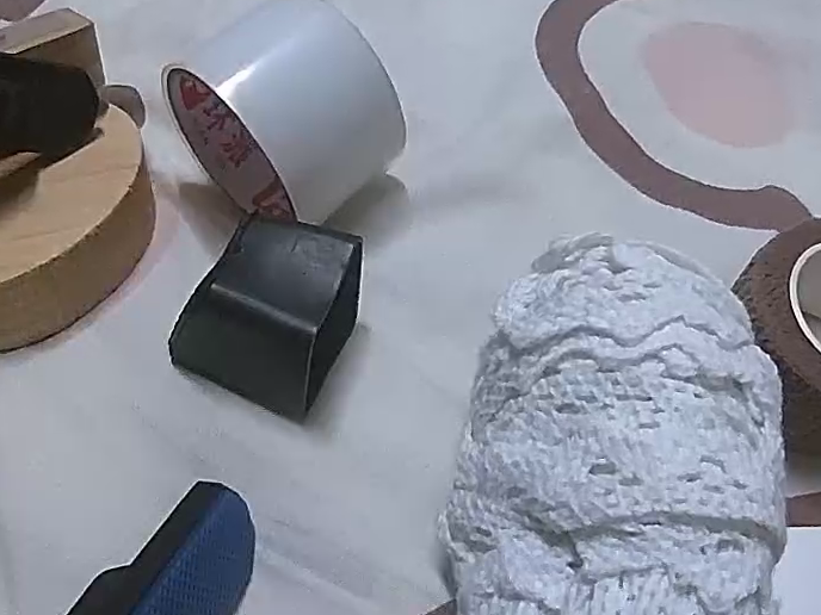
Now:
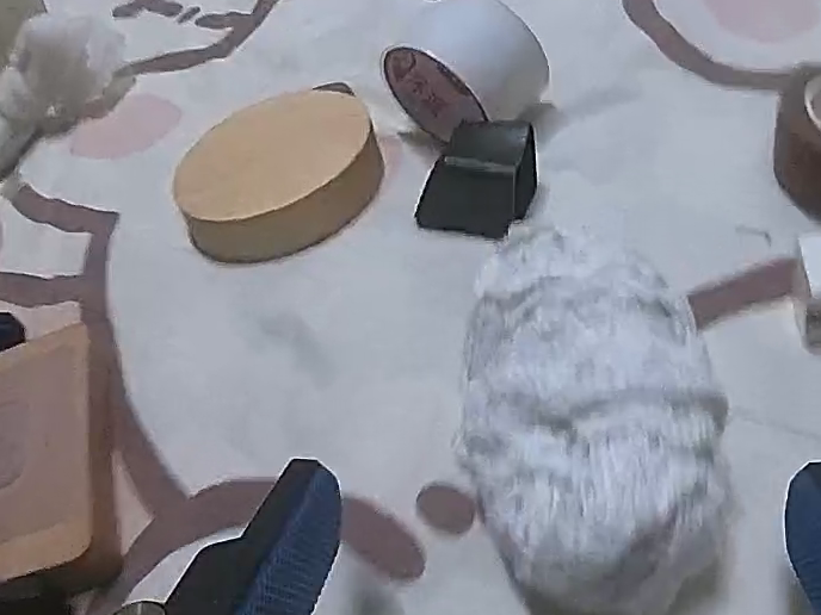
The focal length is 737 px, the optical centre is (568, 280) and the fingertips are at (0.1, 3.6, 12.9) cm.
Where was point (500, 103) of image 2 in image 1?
[315, 186]
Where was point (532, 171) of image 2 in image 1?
[349, 308]
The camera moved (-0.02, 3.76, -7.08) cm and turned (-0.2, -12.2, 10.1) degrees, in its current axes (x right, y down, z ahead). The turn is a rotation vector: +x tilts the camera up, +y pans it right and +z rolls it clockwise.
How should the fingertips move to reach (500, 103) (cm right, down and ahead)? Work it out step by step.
Same point in image 1: (315, 186)
Lens distortion: small
With the camera's turn undone = (315, 186) rotated by (0.2, 12.2, -10.1) degrees = (468, 218)
Parallax in y = 218 - 103 = 115 px
Pixels from centre = 218 - 280 = -62 px
Depth = (focal length * move down - pixels from centre * move ahead) / parallax = (737 * 3.76 - (-62) * (-7.08)) / 115 = (2771.12 - 438.96) / 115 = 2332.16 / 115 = 20.3 cm
Right of the camera = (x - centre x) * depth / focal length = (500 - 568) * 20.3 / 737 = -1.9 cm
Down from the camera = (y - centre y) * depth / focal length = (103 - 280) * 20.3 / 737 = -4.9 cm
Offset = (right, down, depth) - fingertips = (-1.9, -4.9, 20.3) - (0.1, 3.6, 12.9) = (-2.0, -8.5, 7.4) cm
Would closing now pinch that exact spot? no
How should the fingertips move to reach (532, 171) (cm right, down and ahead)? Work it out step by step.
Same point in image 1: (349, 308)
Lens distortion: small
With the camera's turn undone = (349, 308) rotated by (0.2, 12.2, -10.1) degrees = (519, 327)
Parallax in y = 327 - 171 = 156 px
Pixels from centre = 327 - 280 = 47 px
Depth = (focal length * move down - pixels from centre * move ahead) / parallax = (737 * 3.76 - 47 * (-7.08)) / 156 = (2771.12 - (-332.76)) / 156 = 3103.88 / 156 = 19.9 cm
Right of the camera = (x - centre x) * depth / focal length = (532 - 568) * 19.9 / 737 = -1.0 cm
Down from the camera = (y - centre y) * depth / focal length = (171 - 280) * 19.9 / 737 = -2.9 cm
Offset = (right, down, depth) - fingertips = (-1.0, -2.9, 19.9) - (0.1, 3.6, 12.9) = (-1.1, -6.5, 7.0) cm
Would closing now pinch that exact spot? no
